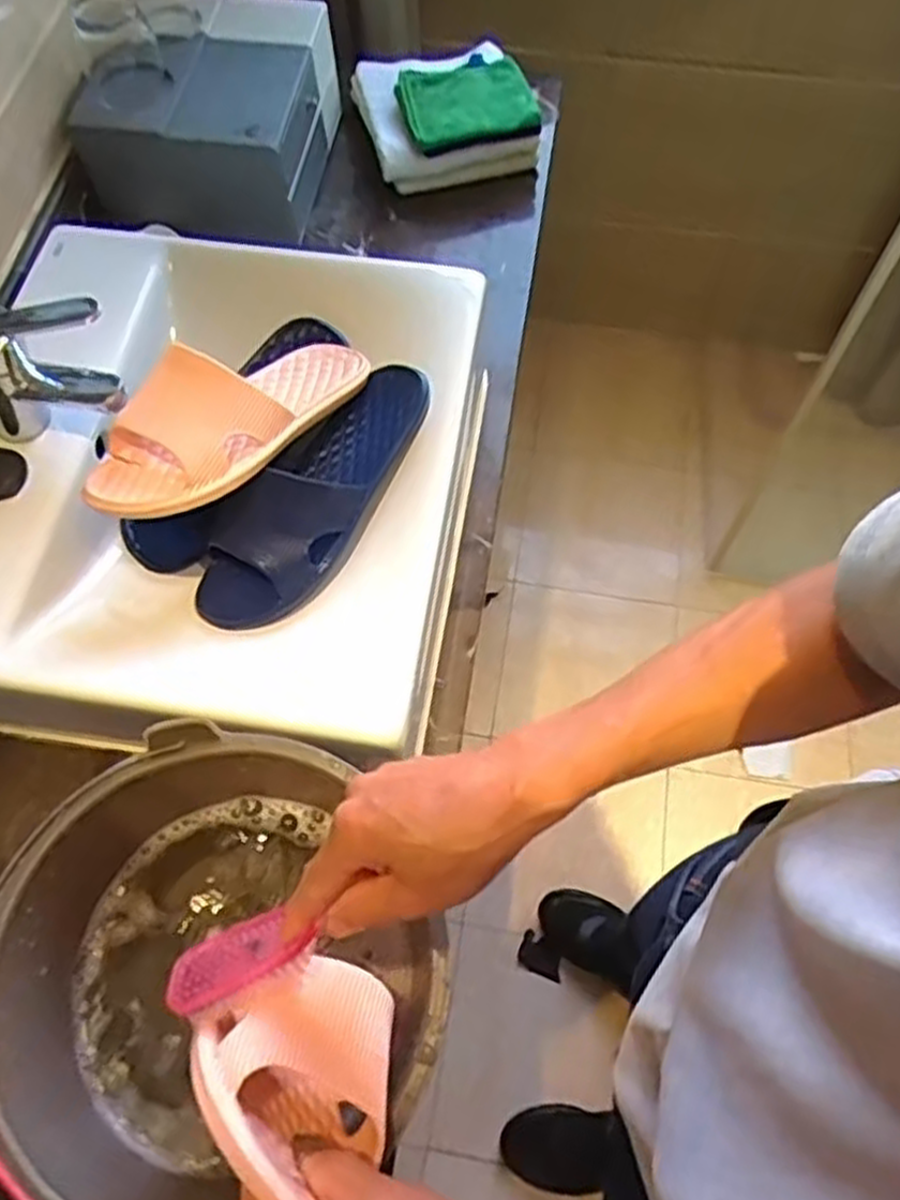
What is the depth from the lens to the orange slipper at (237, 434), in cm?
64.8
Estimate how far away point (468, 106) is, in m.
0.854
